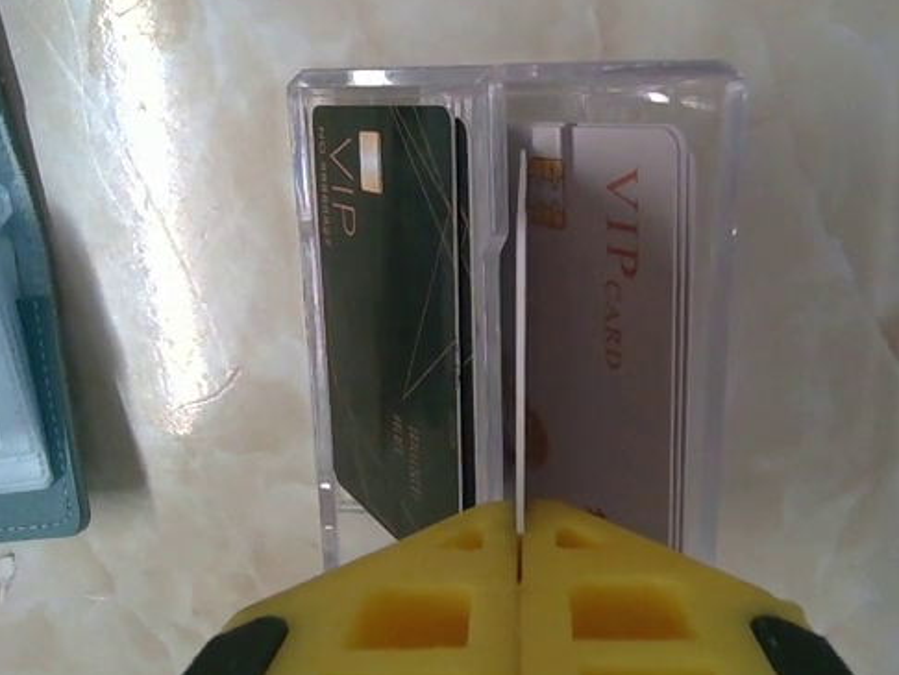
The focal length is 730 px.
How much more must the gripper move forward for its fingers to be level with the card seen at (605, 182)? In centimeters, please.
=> ~3.3cm
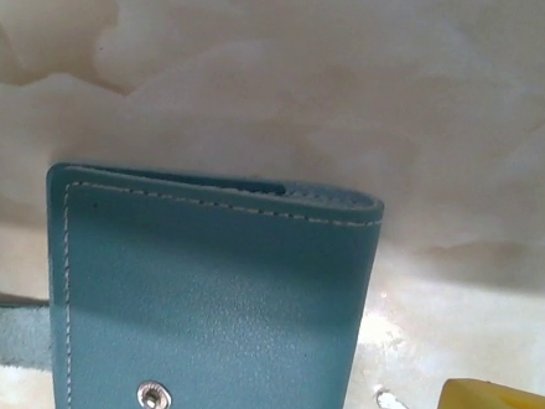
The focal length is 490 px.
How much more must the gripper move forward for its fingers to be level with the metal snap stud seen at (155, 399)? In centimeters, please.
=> ~1.9cm
